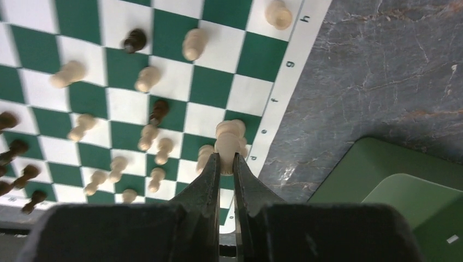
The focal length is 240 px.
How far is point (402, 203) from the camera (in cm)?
31.7
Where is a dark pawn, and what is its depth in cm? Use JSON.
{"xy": [134, 43], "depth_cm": 17.0}
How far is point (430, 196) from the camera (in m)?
0.310
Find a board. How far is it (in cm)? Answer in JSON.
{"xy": [235, 84], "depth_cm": 21.5}
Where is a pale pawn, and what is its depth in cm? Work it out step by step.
Location: (71, 73)
Endpoints: (50, 83), (83, 66)
Size in pixels = sqrt((83 - 50)^2 + (83 - 66)^2) = 37 px
True size: about 2.9 cm
Distance from the camera = focal length * true size / size in pixels = 240 * 2.9 / 37 = 18.8 cm
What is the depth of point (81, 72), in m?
0.201
